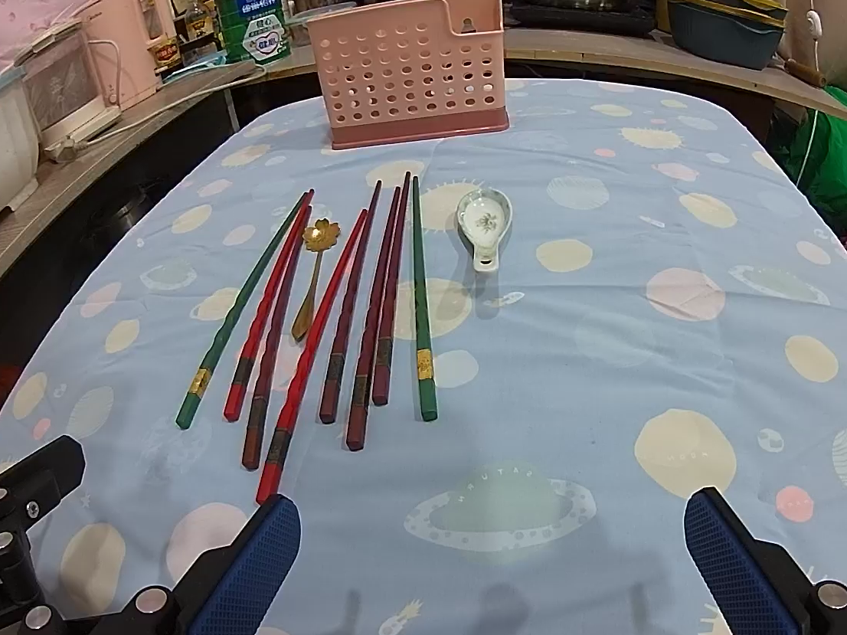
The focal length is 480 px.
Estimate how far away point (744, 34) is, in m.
0.574
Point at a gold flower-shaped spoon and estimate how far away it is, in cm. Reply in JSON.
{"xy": [312, 273], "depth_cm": 29.8}
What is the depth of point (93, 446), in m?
0.208
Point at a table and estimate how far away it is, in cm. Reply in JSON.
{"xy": [645, 387], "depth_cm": 22.2}
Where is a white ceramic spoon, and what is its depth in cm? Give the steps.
Location: (484, 227)
Edge pixels: (458, 230), (509, 230)
Size in the image = 509 − 458 = 51 px
True size ≈ 3.4 cm
Depth = focal length × true size ÷ size in the image = 480 × 3.4 ÷ 51 = 32.0 cm
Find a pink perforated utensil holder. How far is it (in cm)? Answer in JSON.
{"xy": [411, 77], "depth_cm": 38.7}
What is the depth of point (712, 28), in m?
0.591
